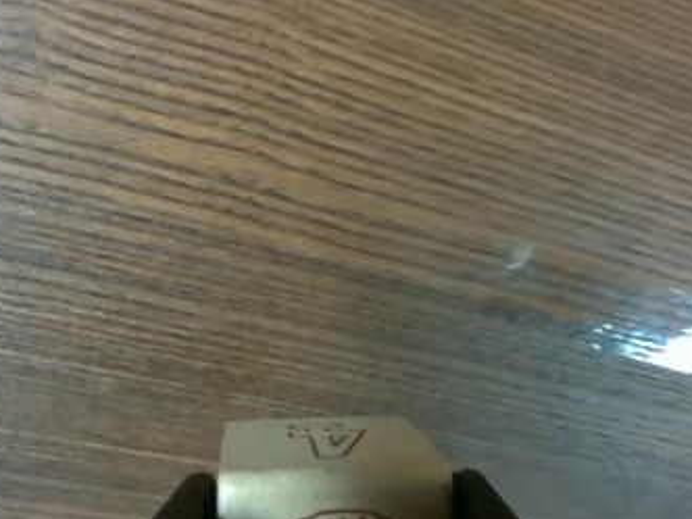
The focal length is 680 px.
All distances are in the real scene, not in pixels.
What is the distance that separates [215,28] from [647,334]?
117mm

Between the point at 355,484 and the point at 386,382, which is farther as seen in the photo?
the point at 386,382

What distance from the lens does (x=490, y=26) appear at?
0.143m

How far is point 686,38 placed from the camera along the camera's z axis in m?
0.154

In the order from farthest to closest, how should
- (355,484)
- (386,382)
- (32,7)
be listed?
(386,382)
(32,7)
(355,484)

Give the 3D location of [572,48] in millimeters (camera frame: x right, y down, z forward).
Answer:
(49, -46, 148)

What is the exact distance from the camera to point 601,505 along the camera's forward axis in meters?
0.159

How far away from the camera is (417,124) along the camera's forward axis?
140 millimetres

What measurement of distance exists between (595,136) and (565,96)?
0.44 inches

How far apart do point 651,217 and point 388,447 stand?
0.098 meters

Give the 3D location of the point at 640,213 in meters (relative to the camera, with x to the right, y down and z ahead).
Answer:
(0.067, -0.010, 0.155)

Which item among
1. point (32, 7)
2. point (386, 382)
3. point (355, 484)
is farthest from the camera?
point (386, 382)

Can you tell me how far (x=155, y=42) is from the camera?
127 millimetres

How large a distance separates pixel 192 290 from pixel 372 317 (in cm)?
3.7

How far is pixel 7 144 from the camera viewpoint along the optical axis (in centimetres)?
12.2

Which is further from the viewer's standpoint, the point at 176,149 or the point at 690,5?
the point at 690,5

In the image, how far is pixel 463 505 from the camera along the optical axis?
83 millimetres

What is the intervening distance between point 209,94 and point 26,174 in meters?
0.037

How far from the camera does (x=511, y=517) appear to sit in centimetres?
7.9

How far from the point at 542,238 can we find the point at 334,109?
0.054m

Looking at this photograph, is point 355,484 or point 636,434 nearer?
point 355,484

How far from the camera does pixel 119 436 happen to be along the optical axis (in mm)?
131

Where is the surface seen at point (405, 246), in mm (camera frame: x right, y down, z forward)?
(12, -3, 142)
